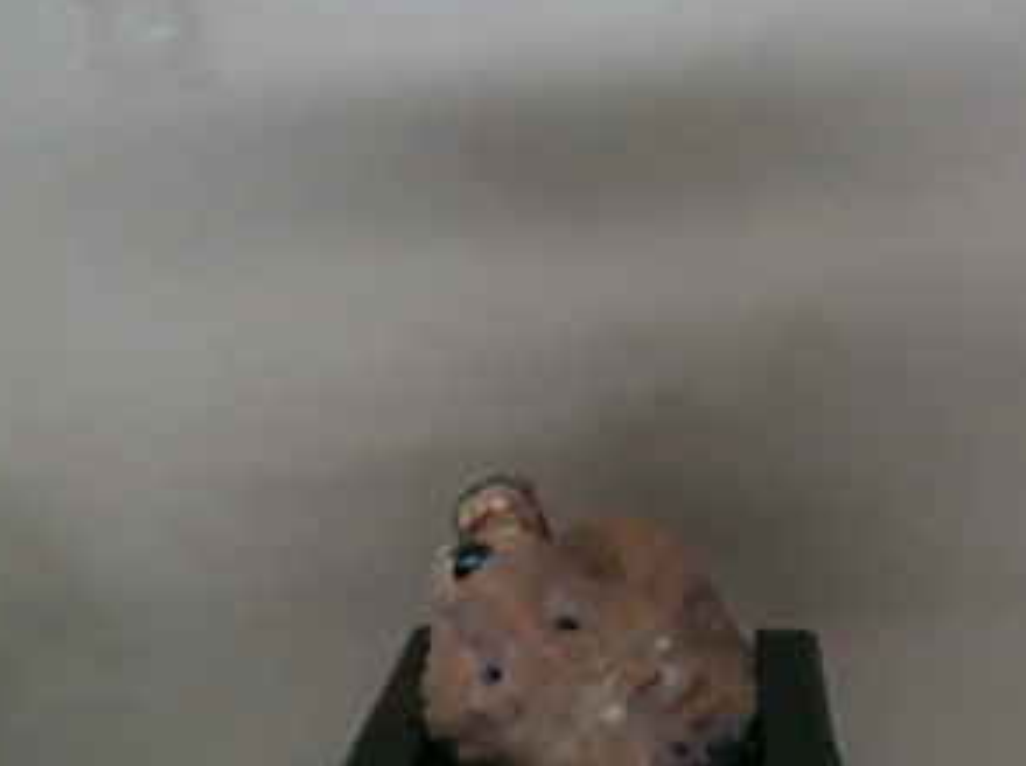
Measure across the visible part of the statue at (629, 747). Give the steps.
Actual span ≈ 3.1 cm
Edge pixels: (450, 752), (752, 745)
Span in pixels = √((752 - 450)² + (752 - 745)²) = 302 px
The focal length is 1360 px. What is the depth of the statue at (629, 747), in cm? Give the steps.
Depth = focal length · actual span / span in pixels = 1360 · 3.1 / 302 = 14.0 cm
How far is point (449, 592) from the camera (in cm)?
13.9
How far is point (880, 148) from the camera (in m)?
0.267
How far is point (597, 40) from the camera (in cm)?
26.0
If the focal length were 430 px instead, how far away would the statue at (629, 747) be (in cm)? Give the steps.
Depth = focal length · actual span / span in pixels = 430 · 3.1 / 302 = 4.4 cm
